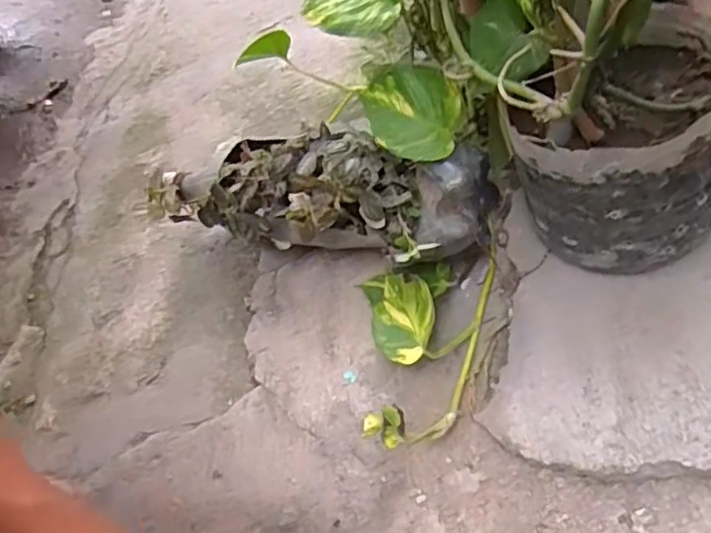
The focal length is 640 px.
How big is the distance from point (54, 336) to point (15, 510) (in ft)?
1.315

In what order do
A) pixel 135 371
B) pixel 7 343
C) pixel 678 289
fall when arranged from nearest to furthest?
pixel 678 289
pixel 135 371
pixel 7 343

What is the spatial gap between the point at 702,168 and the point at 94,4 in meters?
1.400

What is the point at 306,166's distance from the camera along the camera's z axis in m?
0.554

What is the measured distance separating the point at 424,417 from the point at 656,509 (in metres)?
0.171

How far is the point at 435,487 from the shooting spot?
496 mm

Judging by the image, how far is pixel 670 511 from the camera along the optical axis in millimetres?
446

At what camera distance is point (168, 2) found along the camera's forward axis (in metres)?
1.273

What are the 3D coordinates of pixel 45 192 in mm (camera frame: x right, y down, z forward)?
(-465, -112, 939)

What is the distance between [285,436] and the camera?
1.717ft

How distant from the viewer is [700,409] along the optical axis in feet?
1.436

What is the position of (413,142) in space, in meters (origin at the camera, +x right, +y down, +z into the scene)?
(0.046, -0.099, 0.512)

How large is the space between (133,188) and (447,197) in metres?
0.489

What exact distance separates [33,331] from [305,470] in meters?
0.387

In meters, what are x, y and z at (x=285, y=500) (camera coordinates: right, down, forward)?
(-0.056, 0.186, 0.506)

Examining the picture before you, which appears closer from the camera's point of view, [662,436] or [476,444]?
[662,436]

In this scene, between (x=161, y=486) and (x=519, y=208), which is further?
(x=519, y=208)

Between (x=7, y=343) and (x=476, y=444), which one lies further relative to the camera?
(x=7, y=343)

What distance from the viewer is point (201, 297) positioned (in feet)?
2.129

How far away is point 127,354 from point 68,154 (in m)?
0.505

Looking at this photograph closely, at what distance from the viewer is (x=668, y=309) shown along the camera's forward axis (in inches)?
18.99

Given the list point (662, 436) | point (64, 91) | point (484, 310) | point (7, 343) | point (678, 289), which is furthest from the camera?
point (64, 91)

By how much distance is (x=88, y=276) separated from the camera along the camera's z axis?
0.743m
